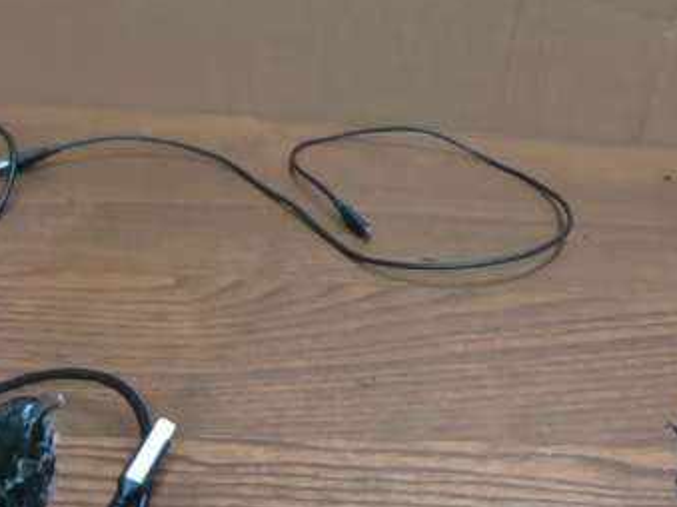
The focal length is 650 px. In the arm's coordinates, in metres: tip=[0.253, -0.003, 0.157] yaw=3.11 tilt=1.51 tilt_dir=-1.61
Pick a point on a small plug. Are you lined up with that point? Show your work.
Small plug: at (356, 224)
Where the gripper would land, going straight down: below the image
Gap right in the image ≈ 0.000 m
Gap up in the image ≈ 0.324 m
Image right, in the arm's axes = (cos(yaw), sin(yaw)) = (cos(3.11), sin(3.11)) = (-1.000, 0.032)
Image up, in the arm's axes = (-sin(yaw), cos(yaw)) = (-0.032, -1.000)
Move = gap right × image right + gap up × image up = 0.000 × (-1.000, 0.032) + 0.324 × (-0.032, -1.000) = (-0.010, -0.324) m
Goal = tip + move = (0.253, -0.003) + (-0.010, -0.324) = (0.243, -0.327) m
Distance to move = √((-0.010)² + (-0.324)²) = 0.324 m
Lined up (within 0.02 m)? 0.324 ≥ 0.02, so no
